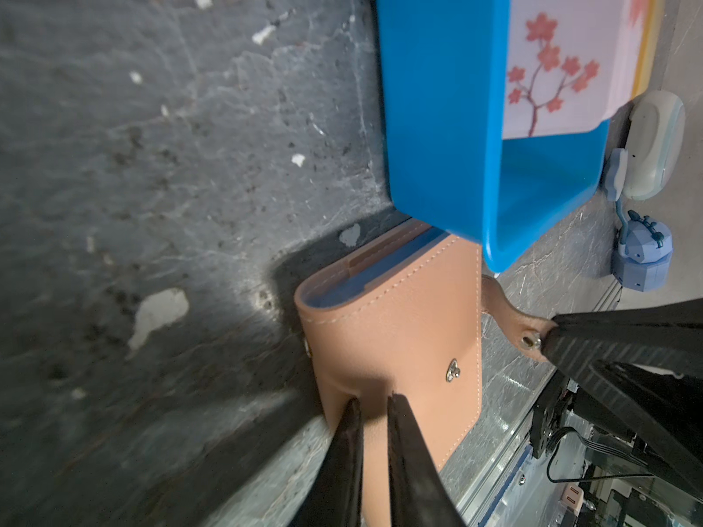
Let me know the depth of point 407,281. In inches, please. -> 3.6 in
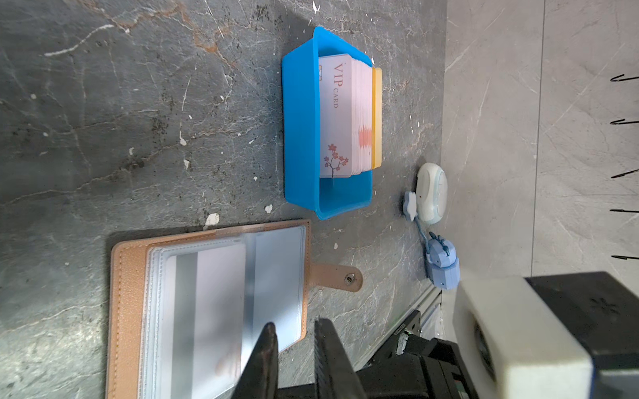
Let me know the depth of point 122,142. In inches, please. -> 5.0 in
